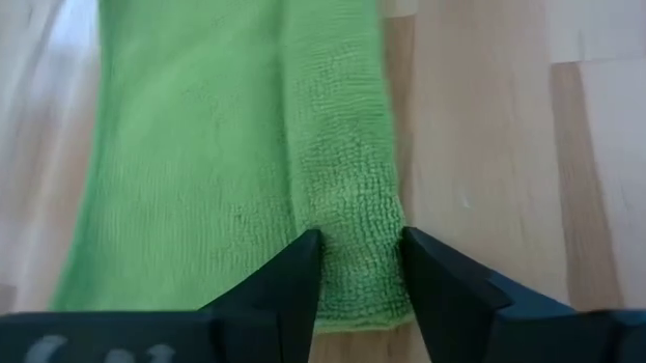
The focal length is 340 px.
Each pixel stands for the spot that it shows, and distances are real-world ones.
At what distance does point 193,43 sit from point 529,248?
6.23 inches

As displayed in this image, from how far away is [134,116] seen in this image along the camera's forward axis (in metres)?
0.155

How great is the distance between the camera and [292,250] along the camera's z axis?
87 millimetres

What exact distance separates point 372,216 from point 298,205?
2.6 centimetres

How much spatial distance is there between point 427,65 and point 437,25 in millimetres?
16

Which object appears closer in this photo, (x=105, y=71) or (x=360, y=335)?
(x=360, y=335)

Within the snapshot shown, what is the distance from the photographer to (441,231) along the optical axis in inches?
4.18

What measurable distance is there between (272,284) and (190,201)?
8.3 cm

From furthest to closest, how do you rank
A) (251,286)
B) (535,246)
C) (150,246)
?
(150,246) > (535,246) > (251,286)

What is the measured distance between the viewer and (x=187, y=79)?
15.2 cm

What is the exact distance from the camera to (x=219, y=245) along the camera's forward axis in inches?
5.04

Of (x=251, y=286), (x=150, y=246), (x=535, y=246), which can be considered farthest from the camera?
(x=150, y=246)

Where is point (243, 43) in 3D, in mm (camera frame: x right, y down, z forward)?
(-35, -61, 148)

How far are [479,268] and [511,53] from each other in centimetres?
7.8

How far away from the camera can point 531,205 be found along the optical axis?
0.328 feet

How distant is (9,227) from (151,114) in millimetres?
90

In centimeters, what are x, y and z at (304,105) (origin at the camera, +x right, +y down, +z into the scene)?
(-0.7, -2.7, 12.1)

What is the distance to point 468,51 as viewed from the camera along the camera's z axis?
116 mm

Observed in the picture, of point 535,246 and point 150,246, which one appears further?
point 150,246

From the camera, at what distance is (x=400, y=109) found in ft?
0.393

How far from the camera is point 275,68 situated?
0.458 feet

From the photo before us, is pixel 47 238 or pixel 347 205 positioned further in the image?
pixel 47 238

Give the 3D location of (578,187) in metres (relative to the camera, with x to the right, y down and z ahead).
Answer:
(0.075, 0.002, 0.097)
